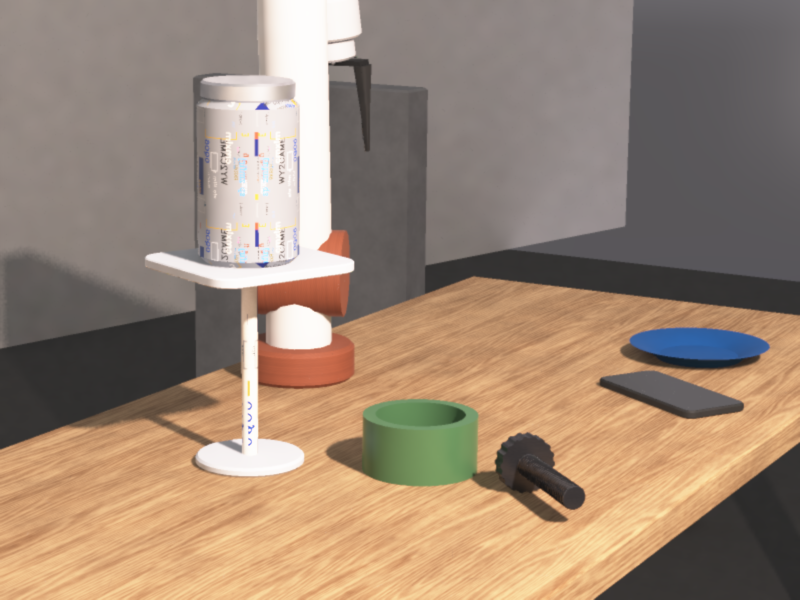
- range to the bolt at pixel <535, 470>: 5.1 ft
- range to the phone at pixel <671, 394>: 6.1 ft
- range to the plate at pixel <699, 346>: 6.8 ft
